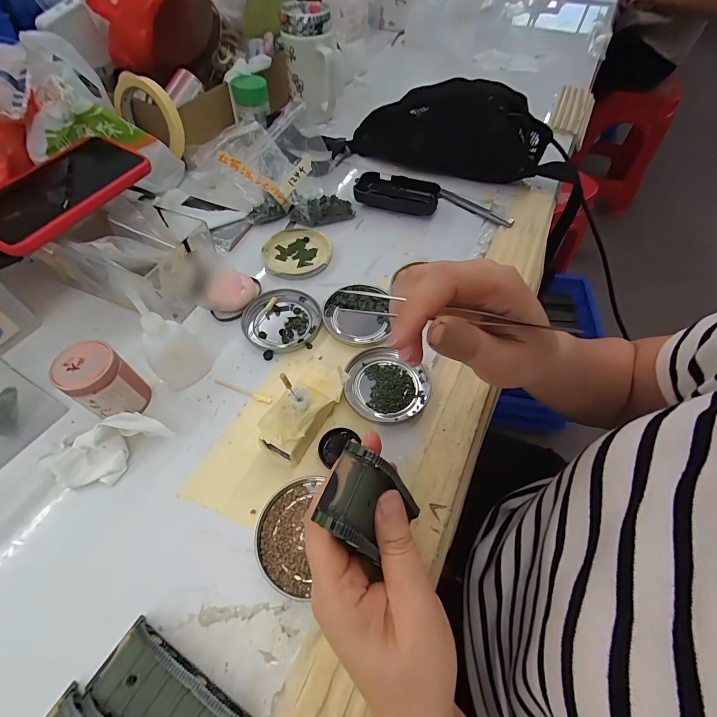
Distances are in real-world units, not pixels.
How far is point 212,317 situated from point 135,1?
0.47 metres

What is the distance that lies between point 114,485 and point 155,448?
1.50 inches

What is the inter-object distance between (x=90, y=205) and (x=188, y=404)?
235 mm

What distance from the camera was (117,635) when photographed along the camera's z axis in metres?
0.24

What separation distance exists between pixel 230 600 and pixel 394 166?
22.20 inches

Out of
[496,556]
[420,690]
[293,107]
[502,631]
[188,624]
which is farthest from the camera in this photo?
[293,107]

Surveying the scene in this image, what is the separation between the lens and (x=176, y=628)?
238 millimetres

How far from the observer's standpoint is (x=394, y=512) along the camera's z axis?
7.57 inches

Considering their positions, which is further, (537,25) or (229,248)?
(537,25)

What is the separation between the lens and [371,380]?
34.3cm

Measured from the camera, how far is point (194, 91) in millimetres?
502

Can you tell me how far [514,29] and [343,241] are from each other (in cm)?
148.4

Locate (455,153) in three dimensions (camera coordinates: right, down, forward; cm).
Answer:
(14.3, -30.4, 53.7)

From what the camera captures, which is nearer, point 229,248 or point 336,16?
point 229,248

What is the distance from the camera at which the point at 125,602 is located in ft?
0.81

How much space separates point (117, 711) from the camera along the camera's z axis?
0.678ft

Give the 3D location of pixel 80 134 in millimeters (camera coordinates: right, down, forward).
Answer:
(-307, -248, 400)

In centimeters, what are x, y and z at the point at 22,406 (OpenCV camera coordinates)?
(-28.9, 4.2, 31.2)

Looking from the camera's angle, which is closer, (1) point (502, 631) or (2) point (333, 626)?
(2) point (333, 626)

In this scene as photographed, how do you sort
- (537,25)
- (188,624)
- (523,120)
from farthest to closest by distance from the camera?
(537,25)
(523,120)
(188,624)

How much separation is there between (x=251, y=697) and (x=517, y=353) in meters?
0.26

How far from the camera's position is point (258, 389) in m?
0.33

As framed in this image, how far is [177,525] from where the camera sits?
0.27 meters
